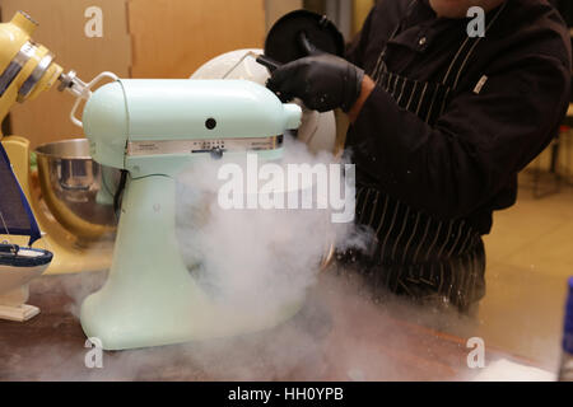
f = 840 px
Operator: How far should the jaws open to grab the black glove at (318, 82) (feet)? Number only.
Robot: 0.3
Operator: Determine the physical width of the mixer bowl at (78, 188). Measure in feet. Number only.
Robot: 0.6
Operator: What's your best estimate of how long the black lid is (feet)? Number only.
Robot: 0.4
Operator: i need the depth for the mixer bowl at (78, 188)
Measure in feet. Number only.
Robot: 4.4
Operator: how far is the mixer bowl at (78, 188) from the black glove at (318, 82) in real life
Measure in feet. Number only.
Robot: 1.4
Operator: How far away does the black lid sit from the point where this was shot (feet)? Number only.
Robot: 4.3
